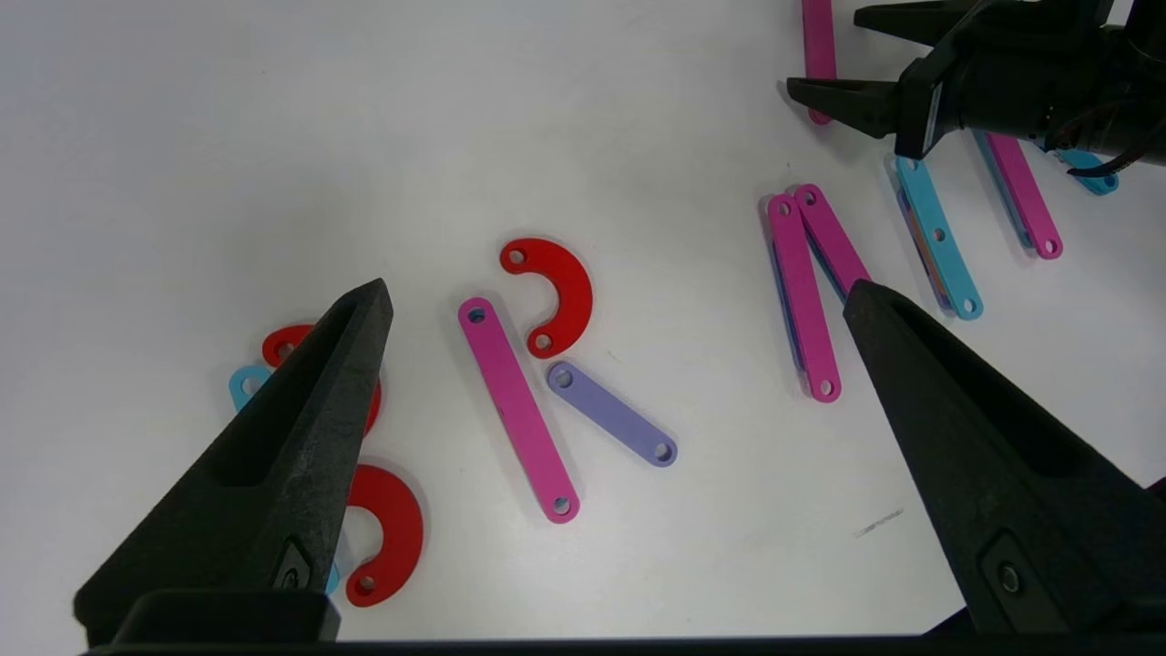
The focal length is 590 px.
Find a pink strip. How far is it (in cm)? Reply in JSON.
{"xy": [524, 425], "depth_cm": 31.7}
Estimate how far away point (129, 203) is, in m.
0.300
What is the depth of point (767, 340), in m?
0.361
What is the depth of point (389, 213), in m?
0.325
